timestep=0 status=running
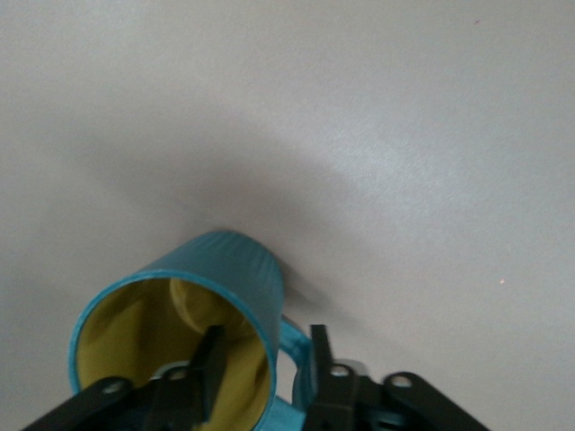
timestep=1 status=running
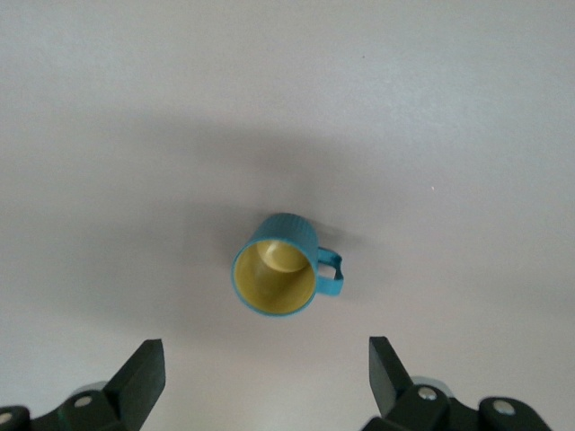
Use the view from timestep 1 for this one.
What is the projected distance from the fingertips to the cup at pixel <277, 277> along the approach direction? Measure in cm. 24.1
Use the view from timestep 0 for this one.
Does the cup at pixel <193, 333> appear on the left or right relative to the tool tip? left
